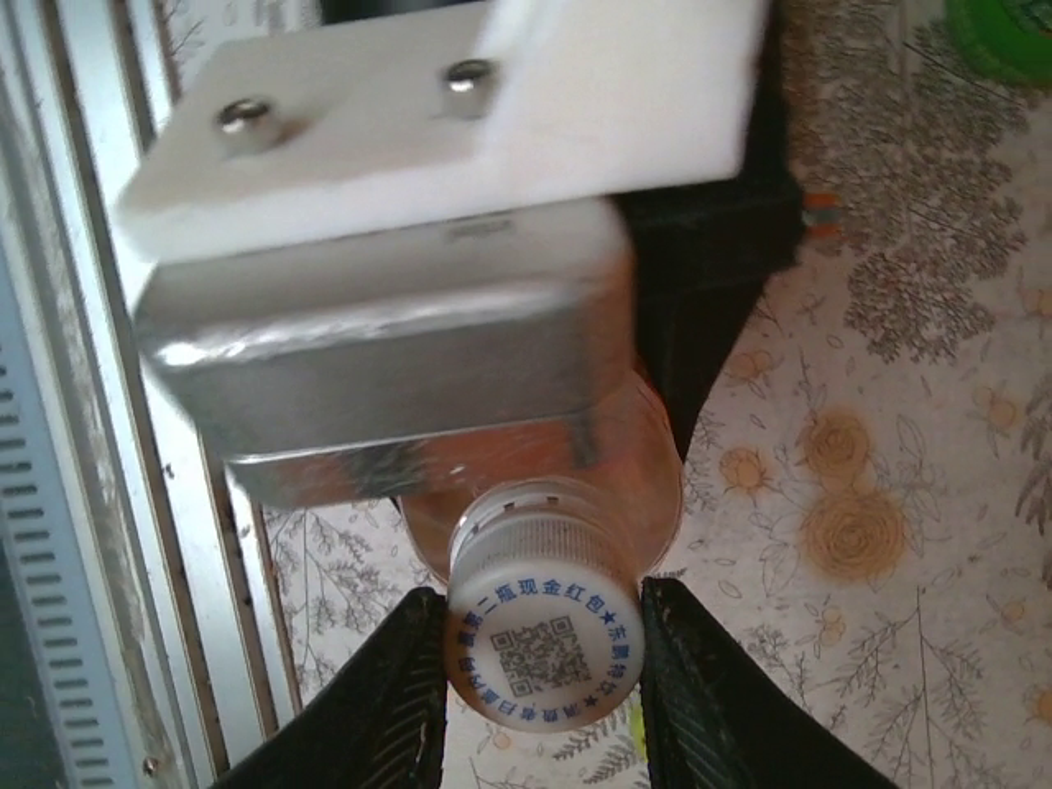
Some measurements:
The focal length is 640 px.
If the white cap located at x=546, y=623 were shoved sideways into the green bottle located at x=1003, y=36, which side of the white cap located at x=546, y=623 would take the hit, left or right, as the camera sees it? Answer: right
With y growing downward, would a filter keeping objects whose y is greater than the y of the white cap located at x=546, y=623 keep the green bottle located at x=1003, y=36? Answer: no
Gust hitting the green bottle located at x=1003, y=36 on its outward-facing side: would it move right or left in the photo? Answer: left
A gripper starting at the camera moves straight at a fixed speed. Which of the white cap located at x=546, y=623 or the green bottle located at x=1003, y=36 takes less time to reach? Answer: the white cap
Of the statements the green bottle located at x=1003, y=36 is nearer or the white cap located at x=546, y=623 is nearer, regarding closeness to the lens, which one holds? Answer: the white cap is nearer
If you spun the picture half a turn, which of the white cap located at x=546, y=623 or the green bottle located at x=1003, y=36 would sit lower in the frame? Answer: the green bottle
